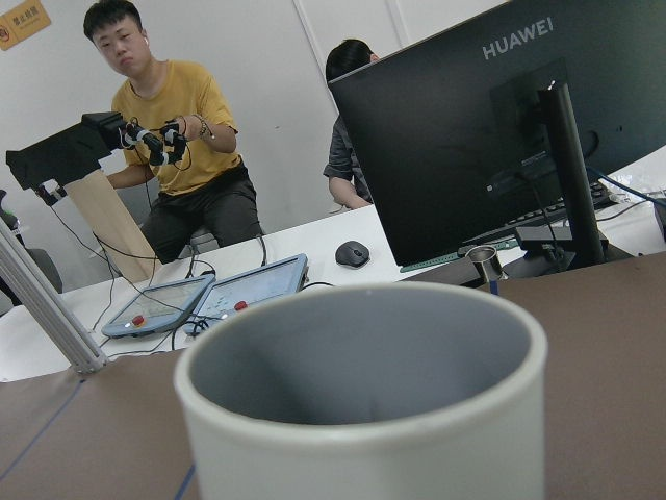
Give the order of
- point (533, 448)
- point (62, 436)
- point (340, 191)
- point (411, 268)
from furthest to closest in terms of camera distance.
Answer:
point (340, 191), point (411, 268), point (62, 436), point (533, 448)

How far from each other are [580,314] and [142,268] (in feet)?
4.713

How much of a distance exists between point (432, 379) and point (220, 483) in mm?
71

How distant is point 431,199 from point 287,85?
201.6 cm

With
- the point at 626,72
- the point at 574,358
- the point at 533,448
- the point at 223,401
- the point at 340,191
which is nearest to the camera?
the point at 533,448

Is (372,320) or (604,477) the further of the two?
(604,477)

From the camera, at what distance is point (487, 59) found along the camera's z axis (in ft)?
2.211

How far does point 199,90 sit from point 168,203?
0.483m

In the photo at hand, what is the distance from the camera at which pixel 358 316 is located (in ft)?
0.483

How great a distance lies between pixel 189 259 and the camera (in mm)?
1665

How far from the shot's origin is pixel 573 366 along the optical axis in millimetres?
530

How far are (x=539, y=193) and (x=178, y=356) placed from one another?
2.284 ft

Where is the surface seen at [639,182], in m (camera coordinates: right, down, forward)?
(0.615, -0.132, 0.967)

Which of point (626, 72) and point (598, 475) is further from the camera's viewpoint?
point (626, 72)

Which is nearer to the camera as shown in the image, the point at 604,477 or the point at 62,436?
the point at 604,477

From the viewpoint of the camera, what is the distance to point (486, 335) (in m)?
0.128

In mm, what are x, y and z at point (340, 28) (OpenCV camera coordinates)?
(32, -1079, 2365)

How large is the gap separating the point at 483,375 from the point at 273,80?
2625 millimetres

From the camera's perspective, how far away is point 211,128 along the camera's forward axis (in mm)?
1827

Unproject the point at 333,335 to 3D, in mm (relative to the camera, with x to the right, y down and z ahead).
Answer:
(0, 27, 148)

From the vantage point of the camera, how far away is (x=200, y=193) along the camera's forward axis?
6.517ft

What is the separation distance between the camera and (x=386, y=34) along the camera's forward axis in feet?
7.672

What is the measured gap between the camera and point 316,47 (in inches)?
95.60
